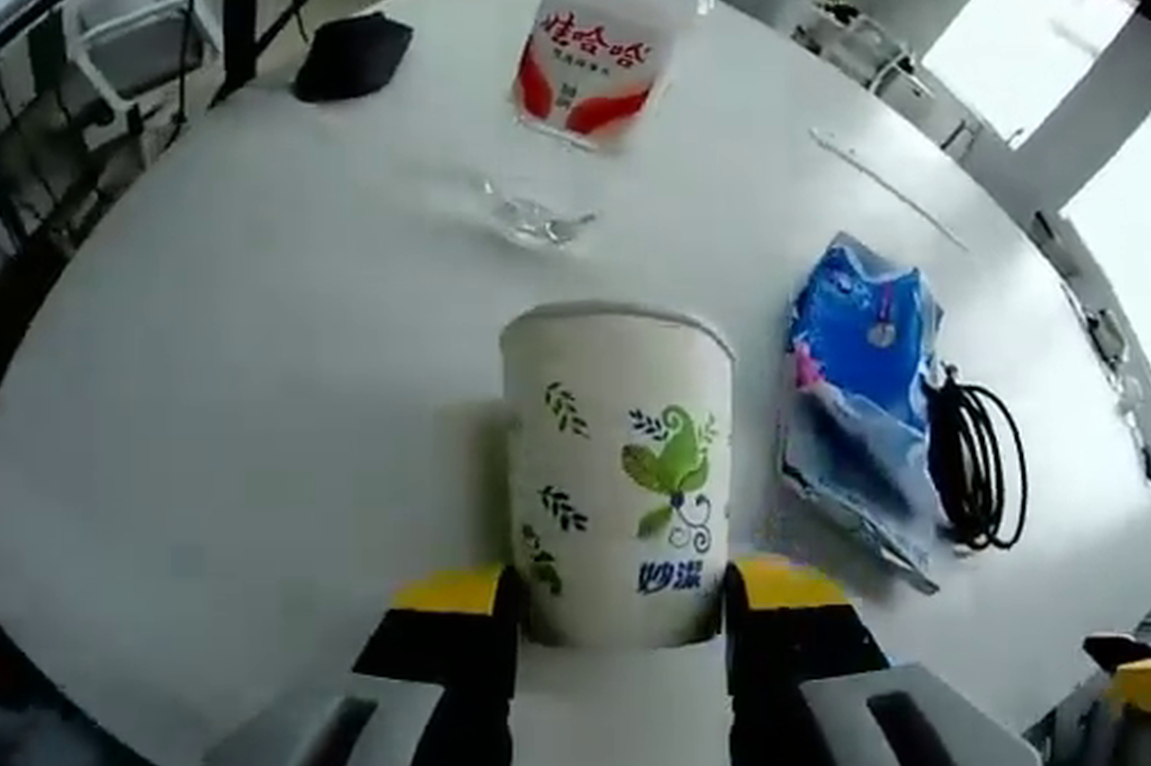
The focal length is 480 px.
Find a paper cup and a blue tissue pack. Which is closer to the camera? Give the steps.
Paper cup: pixel (619, 389), depth ~ 9.5 cm
Blue tissue pack: pixel (867, 314), depth ~ 24.3 cm
Compare the depths: 9.5 < 24.3
Answer: paper cup
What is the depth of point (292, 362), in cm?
13.6
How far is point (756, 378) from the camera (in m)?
0.216
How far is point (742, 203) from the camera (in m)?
0.299
